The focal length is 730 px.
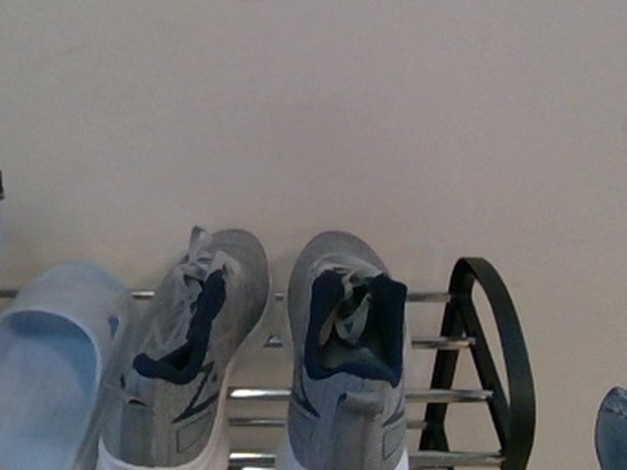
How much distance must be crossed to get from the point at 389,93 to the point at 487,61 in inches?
3.10

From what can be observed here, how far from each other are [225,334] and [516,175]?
0.978ft

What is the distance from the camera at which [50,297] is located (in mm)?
561

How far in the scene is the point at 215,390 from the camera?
0.47 meters

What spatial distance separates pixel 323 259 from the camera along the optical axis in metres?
0.59

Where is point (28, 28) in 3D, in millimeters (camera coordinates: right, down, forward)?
(-224, -163, 551)

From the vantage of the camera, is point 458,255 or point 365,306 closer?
point 365,306

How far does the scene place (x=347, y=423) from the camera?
16.54 inches

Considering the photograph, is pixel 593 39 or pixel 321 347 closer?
pixel 321 347

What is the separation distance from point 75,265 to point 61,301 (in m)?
0.09

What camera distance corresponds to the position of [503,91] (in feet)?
1.96

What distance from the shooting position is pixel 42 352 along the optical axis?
55.5cm

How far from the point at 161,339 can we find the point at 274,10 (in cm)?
26.6

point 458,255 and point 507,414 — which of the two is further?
point 458,255

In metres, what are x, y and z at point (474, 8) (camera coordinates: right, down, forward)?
(0.120, -0.171, 0.563)

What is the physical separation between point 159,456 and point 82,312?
6.29 inches

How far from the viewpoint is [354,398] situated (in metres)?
0.42

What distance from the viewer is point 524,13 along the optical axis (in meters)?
0.57

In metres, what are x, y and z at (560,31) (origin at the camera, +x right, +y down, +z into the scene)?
(0.187, -0.155, 0.576)

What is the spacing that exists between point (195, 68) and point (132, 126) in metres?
0.07

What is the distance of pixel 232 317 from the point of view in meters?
0.50
